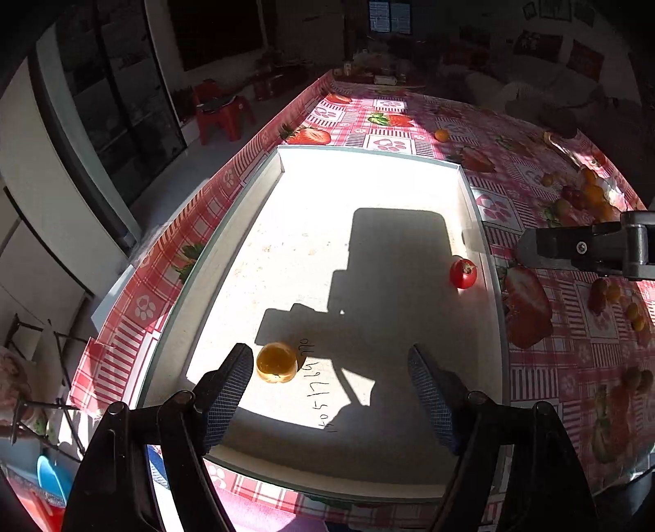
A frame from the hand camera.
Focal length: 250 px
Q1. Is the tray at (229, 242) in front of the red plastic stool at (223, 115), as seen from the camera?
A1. yes

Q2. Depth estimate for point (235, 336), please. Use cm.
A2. It's 16.6 centimetres away.

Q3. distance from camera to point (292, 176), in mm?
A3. Roughly 273 millimetres from the viewpoint.

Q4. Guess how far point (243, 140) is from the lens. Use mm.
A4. Depth: 1658 millimetres.

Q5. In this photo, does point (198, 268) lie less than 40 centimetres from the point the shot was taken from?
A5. yes

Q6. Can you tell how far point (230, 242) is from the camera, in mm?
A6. Roughly 202 millimetres.

